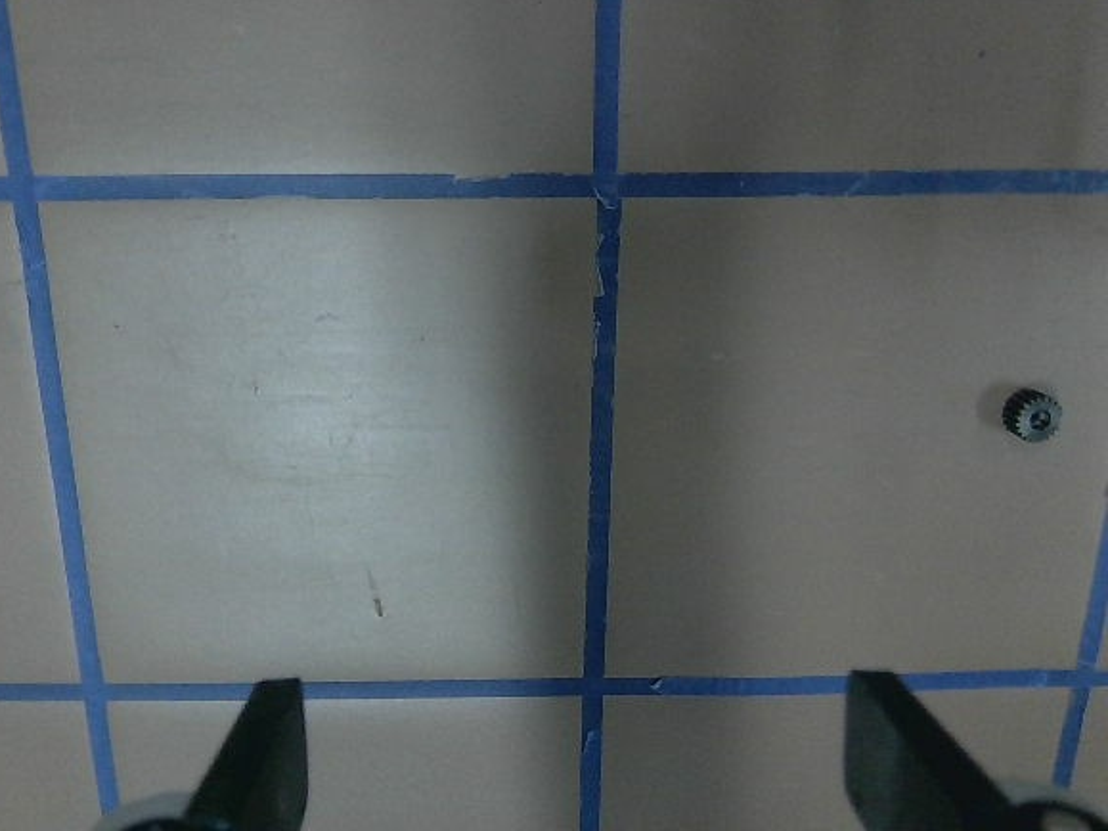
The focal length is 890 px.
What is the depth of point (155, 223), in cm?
36.8
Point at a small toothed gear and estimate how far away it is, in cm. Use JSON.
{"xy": [1028, 414], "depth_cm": 39.0}
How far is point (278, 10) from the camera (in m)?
0.346
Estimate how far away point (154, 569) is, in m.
0.412
